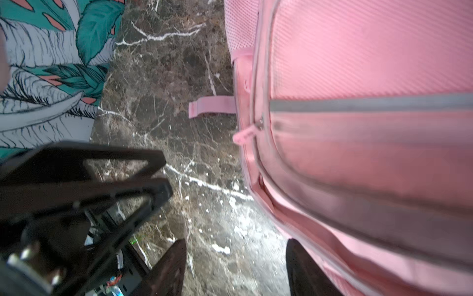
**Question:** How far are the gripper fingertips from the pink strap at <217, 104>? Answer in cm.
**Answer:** 20.1 cm

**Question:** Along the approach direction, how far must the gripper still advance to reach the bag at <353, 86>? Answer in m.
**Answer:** 0.042 m

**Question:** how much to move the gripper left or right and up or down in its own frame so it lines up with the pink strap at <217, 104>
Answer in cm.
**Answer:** left 2.3 cm and up 3.6 cm

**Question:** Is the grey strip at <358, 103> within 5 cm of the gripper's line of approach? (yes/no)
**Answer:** no

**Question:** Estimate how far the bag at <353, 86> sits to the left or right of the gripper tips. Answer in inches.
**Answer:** right 2.8 in

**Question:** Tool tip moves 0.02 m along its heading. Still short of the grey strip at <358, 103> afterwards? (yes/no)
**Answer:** yes

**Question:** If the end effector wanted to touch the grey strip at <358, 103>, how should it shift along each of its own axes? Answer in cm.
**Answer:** right 7.4 cm, up 6.8 cm and forward 3.7 cm

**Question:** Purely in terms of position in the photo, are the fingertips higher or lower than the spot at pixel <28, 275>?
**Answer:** higher

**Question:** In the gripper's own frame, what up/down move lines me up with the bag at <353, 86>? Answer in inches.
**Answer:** up 3.0 in

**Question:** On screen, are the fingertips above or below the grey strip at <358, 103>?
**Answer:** below

